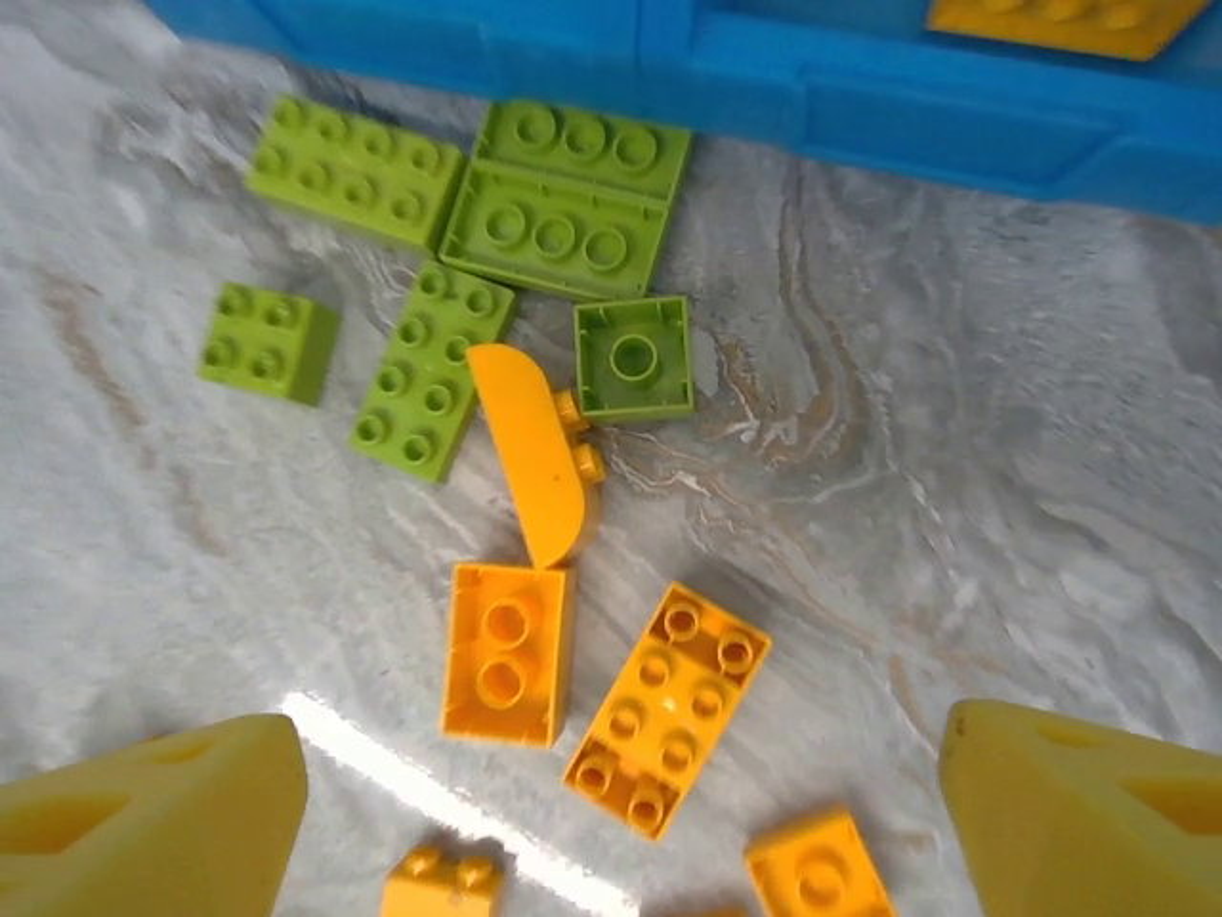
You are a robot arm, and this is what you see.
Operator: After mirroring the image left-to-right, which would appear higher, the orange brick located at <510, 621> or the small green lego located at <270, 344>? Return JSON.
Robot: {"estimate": "the small green lego"}
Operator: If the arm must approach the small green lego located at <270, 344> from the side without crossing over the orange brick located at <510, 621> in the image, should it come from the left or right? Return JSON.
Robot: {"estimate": "left"}
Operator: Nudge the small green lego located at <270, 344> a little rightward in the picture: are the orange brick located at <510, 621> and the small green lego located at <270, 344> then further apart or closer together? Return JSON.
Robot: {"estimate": "closer together"}
